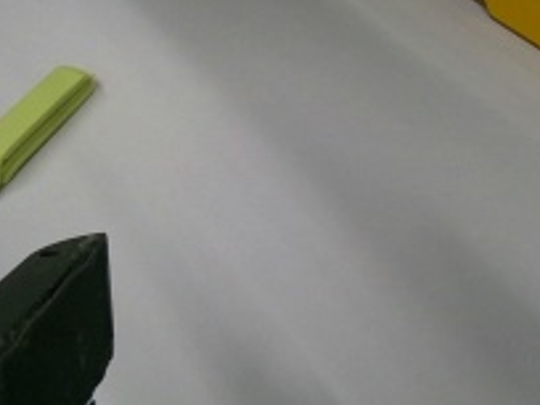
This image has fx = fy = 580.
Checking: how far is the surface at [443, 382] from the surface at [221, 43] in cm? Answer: The distance is about 16.3 cm.
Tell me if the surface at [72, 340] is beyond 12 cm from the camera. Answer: No
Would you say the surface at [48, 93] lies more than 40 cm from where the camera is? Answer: No
